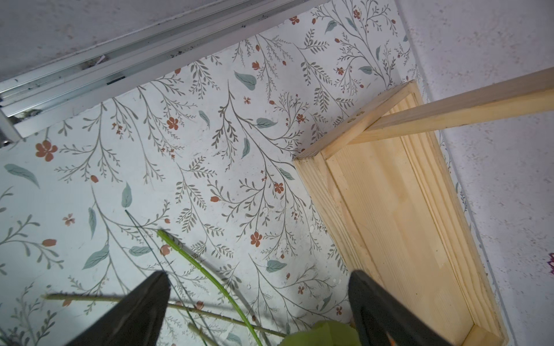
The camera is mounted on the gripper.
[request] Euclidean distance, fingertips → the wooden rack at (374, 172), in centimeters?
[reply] 31.6 centimeters
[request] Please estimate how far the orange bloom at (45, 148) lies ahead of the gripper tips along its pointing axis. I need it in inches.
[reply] 4.9 inches
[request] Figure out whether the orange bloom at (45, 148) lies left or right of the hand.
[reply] left
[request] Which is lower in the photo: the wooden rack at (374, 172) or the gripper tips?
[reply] the gripper tips
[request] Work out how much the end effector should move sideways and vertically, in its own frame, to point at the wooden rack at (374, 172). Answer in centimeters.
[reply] 19.5 centimeters right; 6.7 centimeters down
